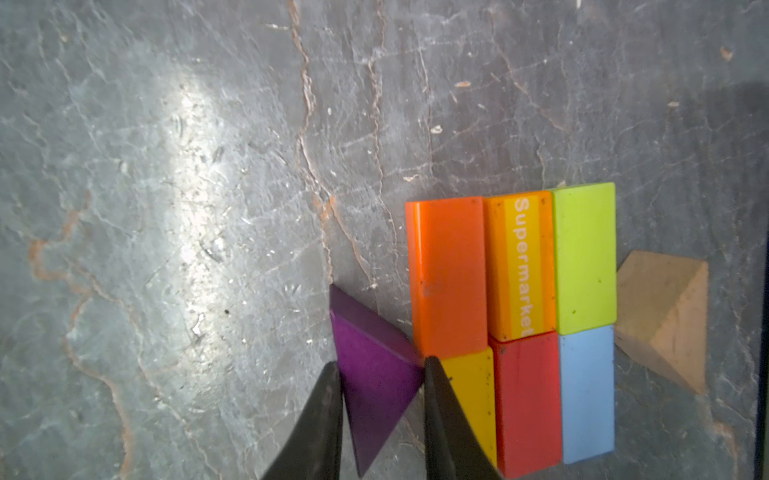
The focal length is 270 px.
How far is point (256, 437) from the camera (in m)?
0.112
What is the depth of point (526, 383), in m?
0.117
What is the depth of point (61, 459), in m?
0.101
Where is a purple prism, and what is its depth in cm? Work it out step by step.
Location: (380, 361)
Edge pixels: (342, 382), (422, 367)
Size in the image = √((422 - 342)² + (382 - 367)²) = 81 px
True size ≈ 2.7 cm
Distance = focal length · true size / size in the image = 270 · 2.7 / 81 = 9.0 cm
